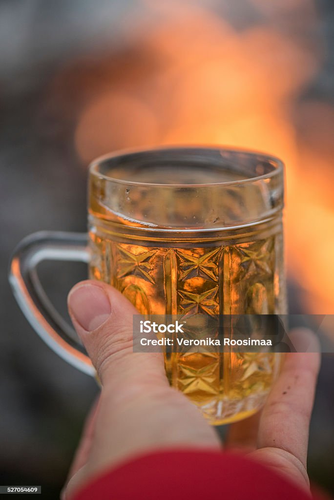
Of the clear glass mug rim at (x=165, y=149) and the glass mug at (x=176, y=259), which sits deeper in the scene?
The clear glass mug rim
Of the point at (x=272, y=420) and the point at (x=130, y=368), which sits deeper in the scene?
The point at (x=272, y=420)
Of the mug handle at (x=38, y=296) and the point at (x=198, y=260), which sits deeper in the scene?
The mug handle at (x=38, y=296)
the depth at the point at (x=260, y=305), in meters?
About 0.285 m
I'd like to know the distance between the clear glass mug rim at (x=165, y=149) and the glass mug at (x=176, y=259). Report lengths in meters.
About 0.070 m
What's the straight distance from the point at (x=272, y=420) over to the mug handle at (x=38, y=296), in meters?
About 0.105 m
